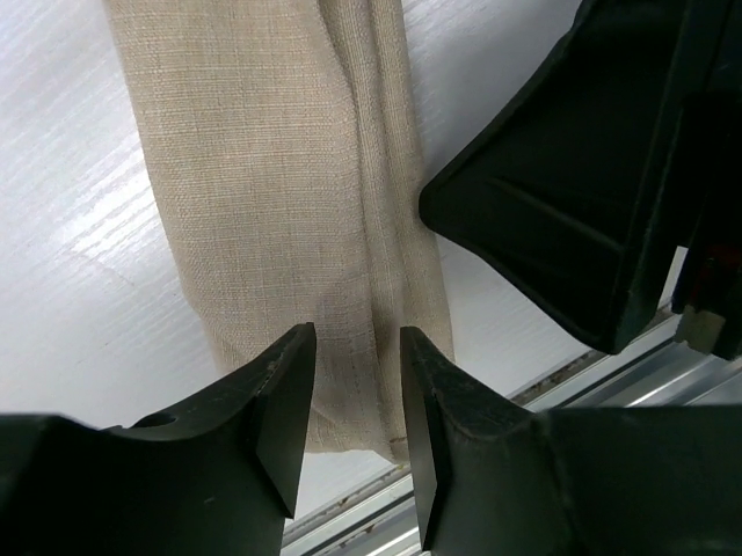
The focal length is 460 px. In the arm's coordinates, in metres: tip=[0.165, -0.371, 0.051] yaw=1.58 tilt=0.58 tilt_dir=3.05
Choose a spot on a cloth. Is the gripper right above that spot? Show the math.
Cloth: pixel (274, 115)
Going straight down, the gripper lands at: (354, 310)
Gap right in the image ≈ -0.025 m
Gap up in the image ≈ 0.068 m
Image right, in the arm's axes = (cos(yaw), sin(yaw)) = (cos(1.58), sin(1.58)) = (-0.009, 1.000)
Image up, in the arm's axes = (-sin(yaw), cos(yaw)) = (-1.000, -0.009)
Move = gap right × image right + gap up × image up = -0.025 × (-0.009, 1.000) + 0.068 × (-1.000, -0.009) = (-0.068, -0.026) m
Goal = tip + move = (0.165, -0.371) + (-0.068, -0.026) = (0.097, -0.397) m
Distance to move = √((-0.068)² + (-0.026)²) = 0.073 m
Lined up (within 0.02 m)? 0.073 ≥ 0.02, so no
